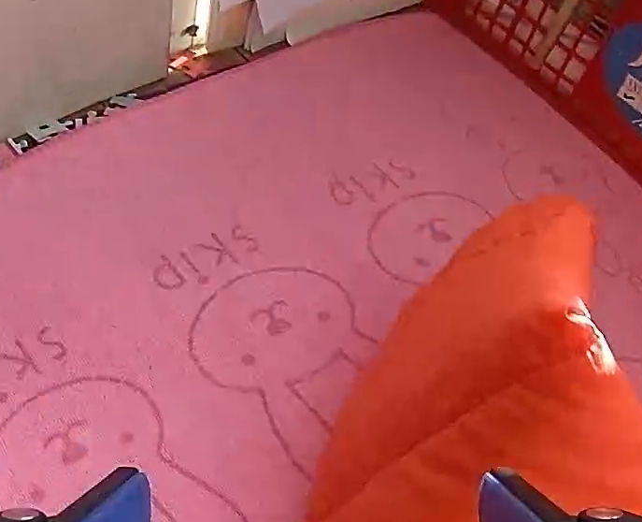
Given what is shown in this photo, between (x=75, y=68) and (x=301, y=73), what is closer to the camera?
(x=75, y=68)

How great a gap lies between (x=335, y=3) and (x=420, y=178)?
140 mm

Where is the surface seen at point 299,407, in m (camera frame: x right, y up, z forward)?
(-0.009, -0.058, 0.275)

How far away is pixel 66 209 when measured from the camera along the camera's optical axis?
1.017ft

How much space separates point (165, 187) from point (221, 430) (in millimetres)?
127

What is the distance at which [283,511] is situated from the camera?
24.8 cm

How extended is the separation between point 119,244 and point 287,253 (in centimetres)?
7.7

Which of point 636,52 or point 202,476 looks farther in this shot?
point 636,52

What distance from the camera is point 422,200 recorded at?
1.180ft

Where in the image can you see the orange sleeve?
(472, 400)

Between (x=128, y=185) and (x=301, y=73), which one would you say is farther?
(x=301, y=73)

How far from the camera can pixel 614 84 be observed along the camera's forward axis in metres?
0.404

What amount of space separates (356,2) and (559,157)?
0.537 feet

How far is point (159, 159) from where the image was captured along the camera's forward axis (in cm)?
34.0

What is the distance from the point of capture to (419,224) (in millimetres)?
348

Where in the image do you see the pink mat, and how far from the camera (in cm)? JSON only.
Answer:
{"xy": [42, 288], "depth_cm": 28.3}

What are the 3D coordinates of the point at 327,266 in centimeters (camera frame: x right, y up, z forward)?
(0.3, -0.2, 32.1)

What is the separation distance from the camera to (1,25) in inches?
11.01

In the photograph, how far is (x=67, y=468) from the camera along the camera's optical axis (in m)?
0.241
